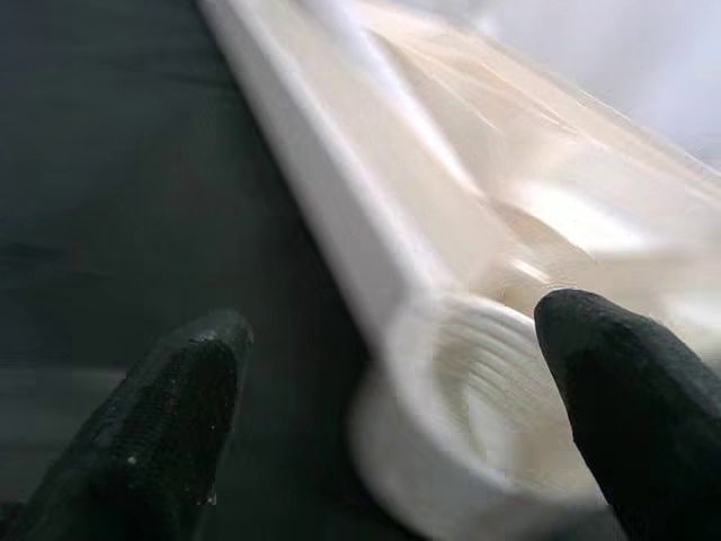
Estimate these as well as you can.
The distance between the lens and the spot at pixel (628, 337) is 7.1 cm.
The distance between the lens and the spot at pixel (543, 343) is 9.3 cm.
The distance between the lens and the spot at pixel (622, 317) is 7.5 cm.
